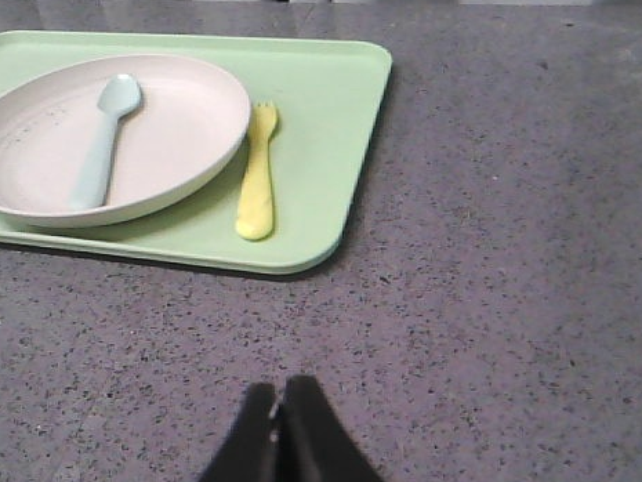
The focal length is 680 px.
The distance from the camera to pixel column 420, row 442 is 29.3cm.
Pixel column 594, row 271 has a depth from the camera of 36.4cm.
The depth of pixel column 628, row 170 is 42.7cm.
